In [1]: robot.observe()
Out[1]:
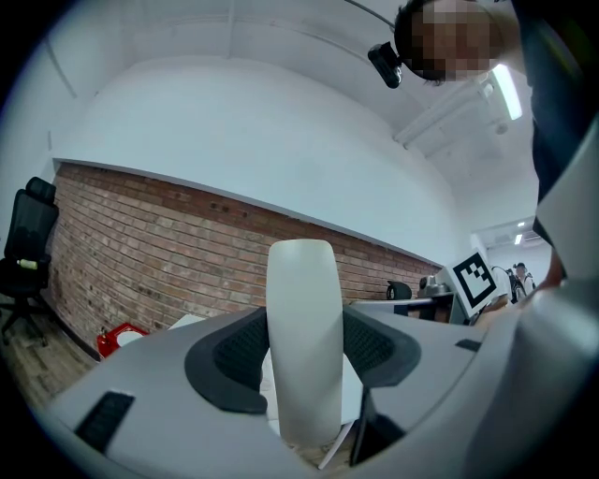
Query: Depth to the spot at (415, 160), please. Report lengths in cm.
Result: ~139.1 cm.
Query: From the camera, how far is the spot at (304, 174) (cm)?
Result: ~79.9 cm.
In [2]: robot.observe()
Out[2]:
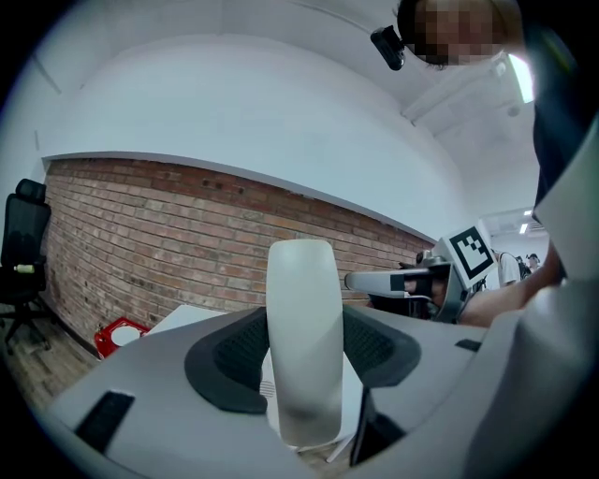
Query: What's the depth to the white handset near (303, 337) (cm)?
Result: ~7.5 cm.
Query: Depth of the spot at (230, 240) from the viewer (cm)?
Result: ~64.9 cm.
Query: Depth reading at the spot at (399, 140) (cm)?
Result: ~94.5 cm.
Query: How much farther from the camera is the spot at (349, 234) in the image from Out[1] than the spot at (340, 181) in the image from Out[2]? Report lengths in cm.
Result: 20.9 cm.
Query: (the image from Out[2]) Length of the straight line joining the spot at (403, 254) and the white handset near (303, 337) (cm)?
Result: ~128.2 cm.
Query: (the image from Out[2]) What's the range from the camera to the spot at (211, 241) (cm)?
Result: ~62.0 cm.
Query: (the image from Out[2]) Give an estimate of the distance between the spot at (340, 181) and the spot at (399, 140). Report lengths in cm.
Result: ~88.8 cm.
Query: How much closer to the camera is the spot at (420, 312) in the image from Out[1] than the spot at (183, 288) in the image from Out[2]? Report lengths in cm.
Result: 42.5 cm.
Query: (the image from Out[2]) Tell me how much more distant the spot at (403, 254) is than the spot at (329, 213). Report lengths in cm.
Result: ~19.8 cm.
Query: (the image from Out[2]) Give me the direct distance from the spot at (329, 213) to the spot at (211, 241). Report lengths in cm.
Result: ~66.2 cm.
